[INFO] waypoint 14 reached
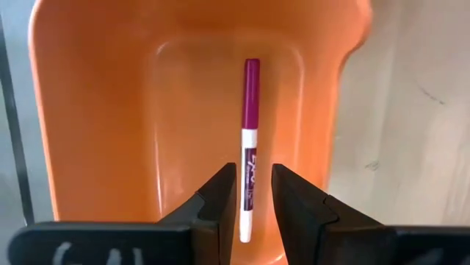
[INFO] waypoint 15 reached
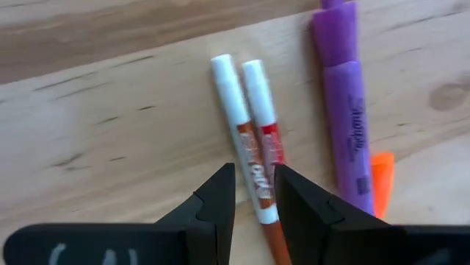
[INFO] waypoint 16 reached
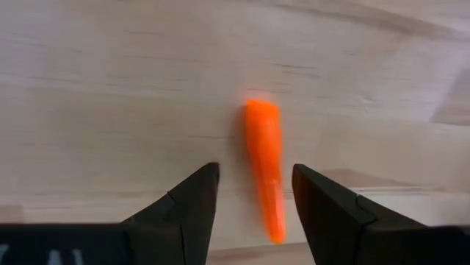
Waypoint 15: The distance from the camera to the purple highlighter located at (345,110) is 11.8 centimetres.
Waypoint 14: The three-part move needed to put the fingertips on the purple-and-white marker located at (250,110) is 0.1 centimetres left, 1.6 centimetres up and 5.8 centimetres forward.
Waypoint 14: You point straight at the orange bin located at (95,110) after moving 9.3 centimetres left and 2.1 centimetres up.
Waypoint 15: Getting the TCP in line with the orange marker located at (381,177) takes 8.0 centimetres right and 2.0 centimetres down.
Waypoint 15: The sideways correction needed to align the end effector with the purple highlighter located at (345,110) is 4.4 centimetres right.
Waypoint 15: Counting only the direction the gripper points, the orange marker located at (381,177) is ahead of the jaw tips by 3.4 centimetres.
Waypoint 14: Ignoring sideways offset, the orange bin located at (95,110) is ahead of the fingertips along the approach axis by 3.8 centimetres.
